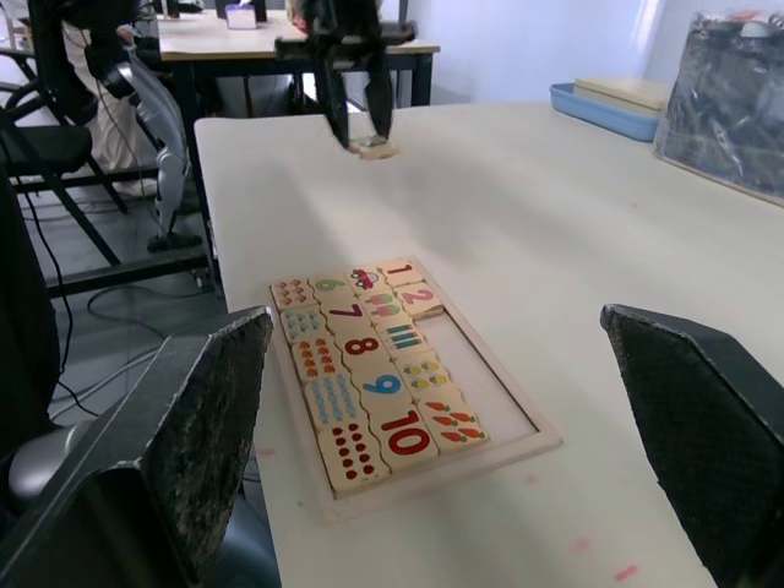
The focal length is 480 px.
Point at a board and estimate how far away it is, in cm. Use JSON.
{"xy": [407, 409], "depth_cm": 25.8}
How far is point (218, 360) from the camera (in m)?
0.074
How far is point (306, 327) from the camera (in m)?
0.315
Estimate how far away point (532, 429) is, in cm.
25.3
